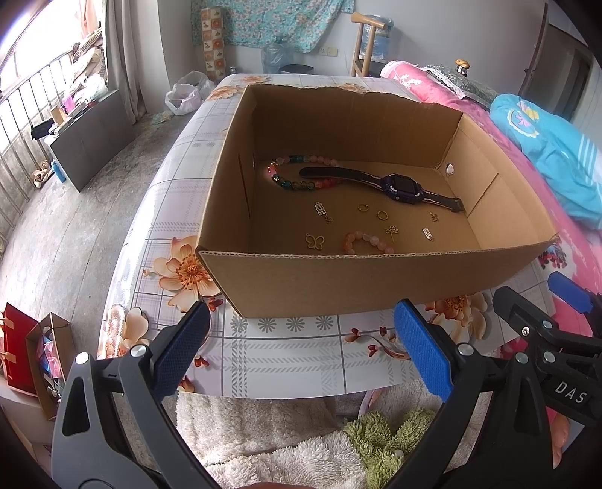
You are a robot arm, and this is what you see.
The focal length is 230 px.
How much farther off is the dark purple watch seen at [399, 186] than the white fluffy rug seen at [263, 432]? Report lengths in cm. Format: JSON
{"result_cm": 10}
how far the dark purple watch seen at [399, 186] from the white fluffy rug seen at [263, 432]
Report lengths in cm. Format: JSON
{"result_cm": 32}
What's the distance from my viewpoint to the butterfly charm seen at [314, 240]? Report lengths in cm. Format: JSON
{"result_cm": 24}
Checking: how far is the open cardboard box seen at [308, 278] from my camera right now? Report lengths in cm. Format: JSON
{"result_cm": 12}
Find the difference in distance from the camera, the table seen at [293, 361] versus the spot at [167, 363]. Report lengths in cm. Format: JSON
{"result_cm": 11}
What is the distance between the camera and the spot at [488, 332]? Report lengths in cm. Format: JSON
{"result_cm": 18}
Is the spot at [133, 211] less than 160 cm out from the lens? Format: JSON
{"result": true}
